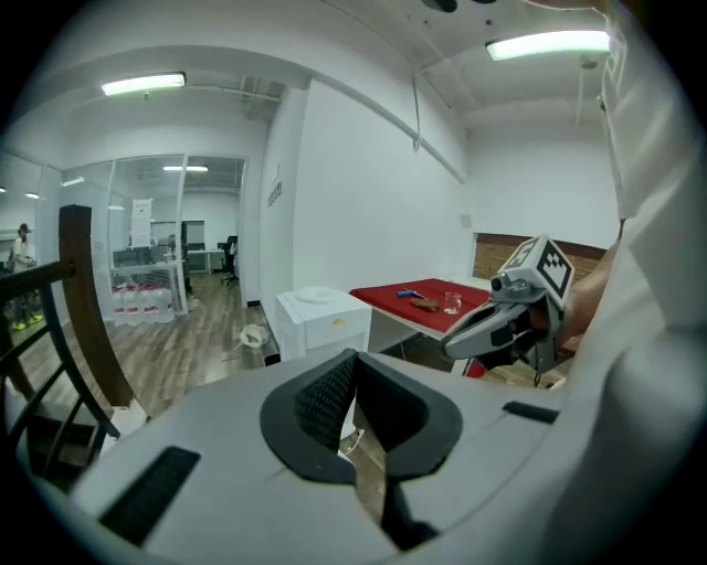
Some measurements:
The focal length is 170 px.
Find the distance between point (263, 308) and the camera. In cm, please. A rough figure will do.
222
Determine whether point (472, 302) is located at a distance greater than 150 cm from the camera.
no
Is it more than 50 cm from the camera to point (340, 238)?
yes
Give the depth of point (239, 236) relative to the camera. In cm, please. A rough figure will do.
212
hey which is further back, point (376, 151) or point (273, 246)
point (273, 246)
